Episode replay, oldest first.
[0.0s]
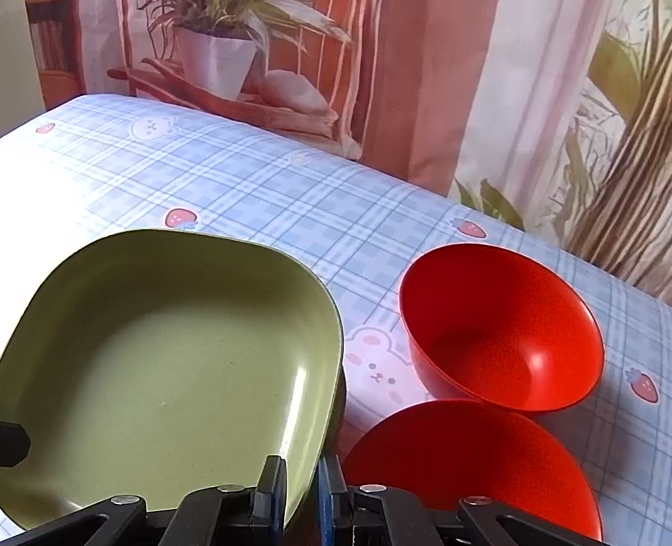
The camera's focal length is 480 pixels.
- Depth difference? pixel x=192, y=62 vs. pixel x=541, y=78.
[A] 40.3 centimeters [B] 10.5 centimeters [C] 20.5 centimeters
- C
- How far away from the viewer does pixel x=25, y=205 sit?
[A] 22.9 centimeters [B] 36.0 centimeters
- B
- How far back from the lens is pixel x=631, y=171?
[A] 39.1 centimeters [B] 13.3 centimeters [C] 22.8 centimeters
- A
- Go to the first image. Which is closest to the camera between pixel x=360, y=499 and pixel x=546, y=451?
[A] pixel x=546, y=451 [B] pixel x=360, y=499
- B
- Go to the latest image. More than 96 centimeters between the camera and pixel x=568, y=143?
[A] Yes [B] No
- B
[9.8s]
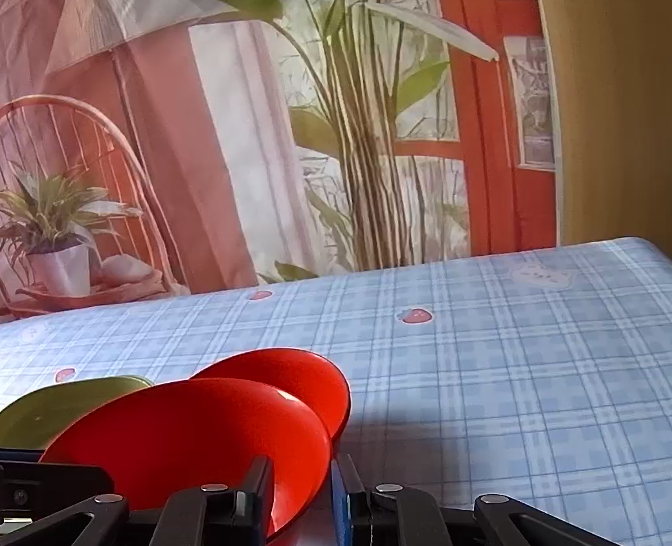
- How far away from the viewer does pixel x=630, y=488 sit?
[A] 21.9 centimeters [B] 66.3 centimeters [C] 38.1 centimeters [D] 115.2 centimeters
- A
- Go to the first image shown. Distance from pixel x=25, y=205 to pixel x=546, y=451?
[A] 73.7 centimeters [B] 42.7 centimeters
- B
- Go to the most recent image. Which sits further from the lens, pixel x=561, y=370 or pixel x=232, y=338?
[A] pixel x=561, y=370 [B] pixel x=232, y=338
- B
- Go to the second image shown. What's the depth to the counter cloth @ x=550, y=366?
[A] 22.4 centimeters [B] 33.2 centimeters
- B
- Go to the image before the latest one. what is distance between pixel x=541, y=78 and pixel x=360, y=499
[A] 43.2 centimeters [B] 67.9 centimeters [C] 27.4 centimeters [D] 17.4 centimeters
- A
